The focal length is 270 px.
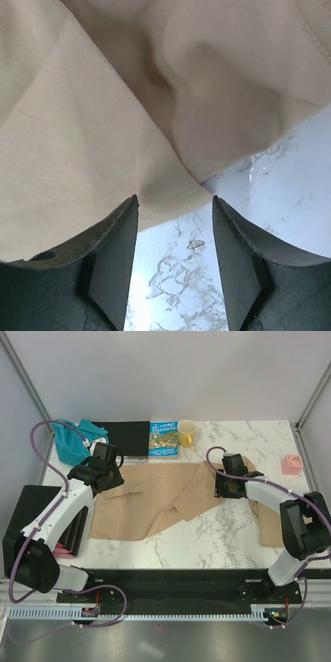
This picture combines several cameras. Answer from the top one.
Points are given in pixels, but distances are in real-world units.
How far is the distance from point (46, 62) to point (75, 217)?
0.100 m

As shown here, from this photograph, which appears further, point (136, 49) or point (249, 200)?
point (249, 200)

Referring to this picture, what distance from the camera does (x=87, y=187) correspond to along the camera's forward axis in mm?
178

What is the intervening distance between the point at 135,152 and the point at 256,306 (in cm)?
11.2

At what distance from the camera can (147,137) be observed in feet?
0.507

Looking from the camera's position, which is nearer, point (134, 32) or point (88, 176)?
point (134, 32)

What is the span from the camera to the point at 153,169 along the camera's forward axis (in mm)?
161

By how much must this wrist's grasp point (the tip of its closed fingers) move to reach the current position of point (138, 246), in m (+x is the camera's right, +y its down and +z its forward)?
(-0.024, 0.038, 0.048)

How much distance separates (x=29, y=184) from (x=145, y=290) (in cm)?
11.6

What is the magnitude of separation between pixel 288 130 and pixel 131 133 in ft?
0.277

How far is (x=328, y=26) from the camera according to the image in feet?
0.317

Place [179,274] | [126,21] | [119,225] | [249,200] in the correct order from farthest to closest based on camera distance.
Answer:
[179,274], [249,200], [126,21], [119,225]

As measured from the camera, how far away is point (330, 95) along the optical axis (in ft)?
0.368

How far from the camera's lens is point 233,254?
0.306ft

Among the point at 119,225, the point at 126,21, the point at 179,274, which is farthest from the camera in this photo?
the point at 179,274

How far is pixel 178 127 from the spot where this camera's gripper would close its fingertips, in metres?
0.043

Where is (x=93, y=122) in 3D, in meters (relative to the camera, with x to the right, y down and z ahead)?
(-0.041, -0.025, 0.157)

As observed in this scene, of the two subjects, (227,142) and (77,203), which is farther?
(77,203)

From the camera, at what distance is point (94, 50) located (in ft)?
0.444

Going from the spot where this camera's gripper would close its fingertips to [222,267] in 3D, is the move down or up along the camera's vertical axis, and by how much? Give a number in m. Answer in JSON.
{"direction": "down", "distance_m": 0.024}

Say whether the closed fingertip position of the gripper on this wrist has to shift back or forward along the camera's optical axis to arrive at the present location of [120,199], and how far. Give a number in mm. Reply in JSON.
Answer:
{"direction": "forward", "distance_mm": 28}

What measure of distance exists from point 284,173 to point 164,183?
0.074 m

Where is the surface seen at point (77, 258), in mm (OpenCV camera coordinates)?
(-23, 25, 72)

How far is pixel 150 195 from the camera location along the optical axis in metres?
0.172

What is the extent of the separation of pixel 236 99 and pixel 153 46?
5.2cm

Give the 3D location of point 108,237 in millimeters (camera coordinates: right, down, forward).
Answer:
(-19, 24, 92)

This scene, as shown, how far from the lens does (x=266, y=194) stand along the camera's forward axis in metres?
0.169
